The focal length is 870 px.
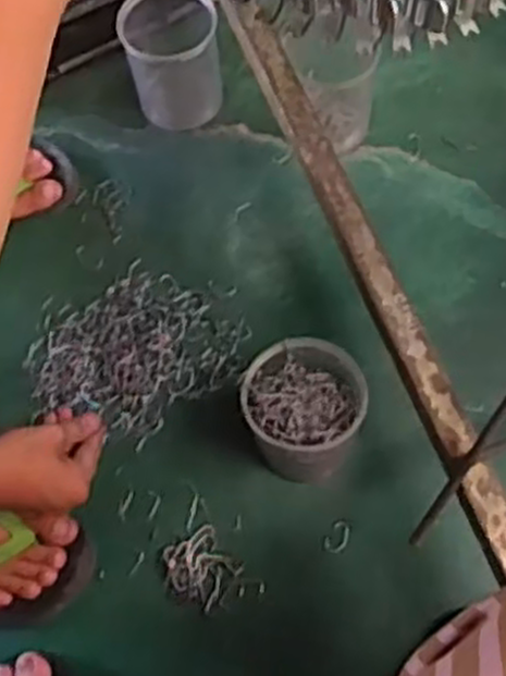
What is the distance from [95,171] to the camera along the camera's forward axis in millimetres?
990

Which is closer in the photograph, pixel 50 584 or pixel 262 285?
pixel 50 584

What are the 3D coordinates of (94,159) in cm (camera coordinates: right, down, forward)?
(-18.2, -20.5, 99.4)

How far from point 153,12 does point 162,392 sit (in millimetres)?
474

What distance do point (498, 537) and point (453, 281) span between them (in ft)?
1.100

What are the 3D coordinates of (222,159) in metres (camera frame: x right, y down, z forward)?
(-0.035, -0.207, 0.995)

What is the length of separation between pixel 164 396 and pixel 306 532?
19.4cm

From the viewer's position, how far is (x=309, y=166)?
0.780 meters

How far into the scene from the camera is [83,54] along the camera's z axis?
1029 mm

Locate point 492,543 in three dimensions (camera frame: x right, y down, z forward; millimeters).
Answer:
(181, 154, 656)

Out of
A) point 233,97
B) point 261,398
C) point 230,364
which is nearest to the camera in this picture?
point 261,398

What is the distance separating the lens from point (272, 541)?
32.64 inches

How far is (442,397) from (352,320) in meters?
0.211

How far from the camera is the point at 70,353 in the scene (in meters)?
0.896

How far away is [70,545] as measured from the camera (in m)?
0.822

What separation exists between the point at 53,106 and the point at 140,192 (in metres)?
0.148

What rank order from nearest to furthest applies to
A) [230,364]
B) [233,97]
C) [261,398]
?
[261,398], [230,364], [233,97]

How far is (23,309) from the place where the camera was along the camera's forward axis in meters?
0.950

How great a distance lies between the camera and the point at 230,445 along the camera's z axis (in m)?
0.867

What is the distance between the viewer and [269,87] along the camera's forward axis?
826 mm

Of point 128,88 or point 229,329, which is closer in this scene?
point 229,329

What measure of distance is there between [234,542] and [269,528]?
0.115ft

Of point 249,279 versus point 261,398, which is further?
point 249,279
